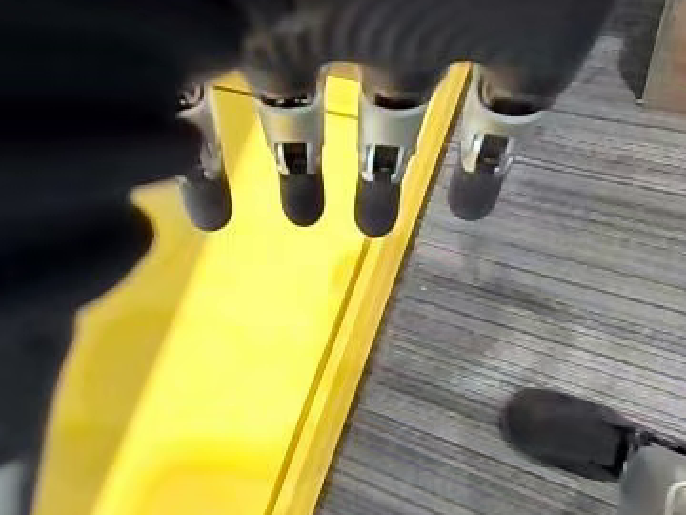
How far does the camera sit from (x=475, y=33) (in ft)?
0.29

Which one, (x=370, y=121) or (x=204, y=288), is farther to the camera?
(x=204, y=288)

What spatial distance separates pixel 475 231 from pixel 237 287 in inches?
11.31

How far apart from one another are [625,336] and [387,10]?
1.810 feet

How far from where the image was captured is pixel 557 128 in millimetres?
609

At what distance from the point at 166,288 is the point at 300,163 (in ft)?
0.87

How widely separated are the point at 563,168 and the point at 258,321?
0.37 m

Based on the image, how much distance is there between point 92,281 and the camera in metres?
0.07

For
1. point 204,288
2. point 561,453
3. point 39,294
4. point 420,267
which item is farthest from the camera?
point 420,267

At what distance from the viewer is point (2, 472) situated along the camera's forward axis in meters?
0.07

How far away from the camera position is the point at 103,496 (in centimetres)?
39.5

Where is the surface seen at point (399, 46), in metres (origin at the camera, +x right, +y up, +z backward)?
(0.008, 0.031, -0.089)

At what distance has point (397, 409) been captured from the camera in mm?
585

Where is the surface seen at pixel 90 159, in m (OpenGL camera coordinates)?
(-0.026, 0.010, -0.062)

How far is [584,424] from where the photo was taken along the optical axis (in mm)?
528

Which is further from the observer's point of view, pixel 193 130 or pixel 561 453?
pixel 561 453

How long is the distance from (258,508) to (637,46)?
560mm

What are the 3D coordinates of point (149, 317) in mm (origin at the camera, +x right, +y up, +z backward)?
(-136, -43, -420)

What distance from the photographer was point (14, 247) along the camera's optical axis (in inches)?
2.36

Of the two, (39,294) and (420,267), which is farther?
(420,267)

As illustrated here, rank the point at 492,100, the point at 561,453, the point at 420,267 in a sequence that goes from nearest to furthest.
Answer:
the point at 492,100 < the point at 561,453 < the point at 420,267

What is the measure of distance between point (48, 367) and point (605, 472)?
20.75 inches

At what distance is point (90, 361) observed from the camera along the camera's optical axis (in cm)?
42.2
